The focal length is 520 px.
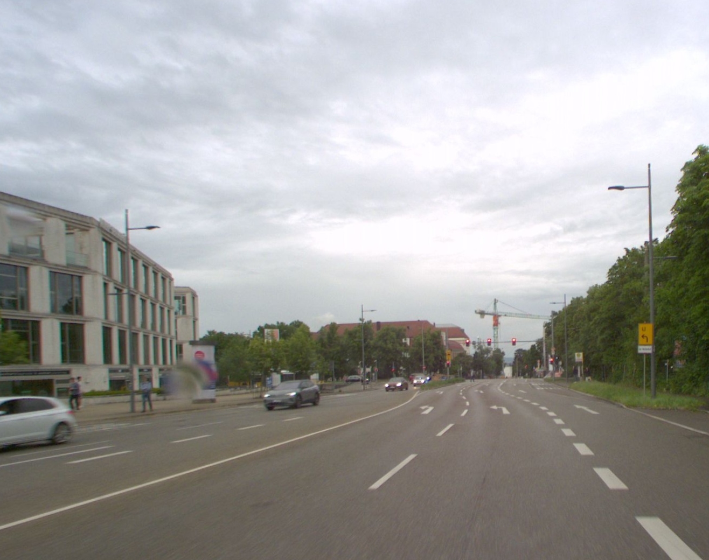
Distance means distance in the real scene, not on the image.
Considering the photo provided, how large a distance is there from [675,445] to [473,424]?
260 inches

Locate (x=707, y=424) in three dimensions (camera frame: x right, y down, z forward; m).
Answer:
(9.91, 3.86, 12.57)

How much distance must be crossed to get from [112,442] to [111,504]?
11057 mm

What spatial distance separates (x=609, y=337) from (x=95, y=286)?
4630cm

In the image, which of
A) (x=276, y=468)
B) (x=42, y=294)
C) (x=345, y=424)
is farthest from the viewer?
(x=42, y=294)

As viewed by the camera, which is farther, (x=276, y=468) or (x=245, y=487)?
(x=276, y=468)

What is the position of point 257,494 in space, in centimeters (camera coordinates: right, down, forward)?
(-120, 275, 686)

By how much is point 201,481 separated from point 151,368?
62327 millimetres

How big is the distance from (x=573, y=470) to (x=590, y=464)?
74 cm

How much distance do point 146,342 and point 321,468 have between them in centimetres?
6254

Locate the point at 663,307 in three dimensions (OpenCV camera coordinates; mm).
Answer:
(20318, 1461, 31156)

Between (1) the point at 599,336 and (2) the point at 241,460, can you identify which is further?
(1) the point at 599,336

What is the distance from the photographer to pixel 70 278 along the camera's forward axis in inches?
1953

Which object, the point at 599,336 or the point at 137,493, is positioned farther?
the point at 599,336

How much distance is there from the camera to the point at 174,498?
22.6 feet

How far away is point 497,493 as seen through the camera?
20.6 ft

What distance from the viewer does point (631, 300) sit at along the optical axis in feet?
141

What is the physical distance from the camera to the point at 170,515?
20.1ft

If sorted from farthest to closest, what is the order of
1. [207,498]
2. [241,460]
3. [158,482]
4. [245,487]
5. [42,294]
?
[42,294]
[241,460]
[158,482]
[245,487]
[207,498]

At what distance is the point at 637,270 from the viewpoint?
45.3 meters

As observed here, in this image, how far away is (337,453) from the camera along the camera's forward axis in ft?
33.0

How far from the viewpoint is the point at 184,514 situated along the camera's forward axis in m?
6.09

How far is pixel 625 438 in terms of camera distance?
34.7 feet
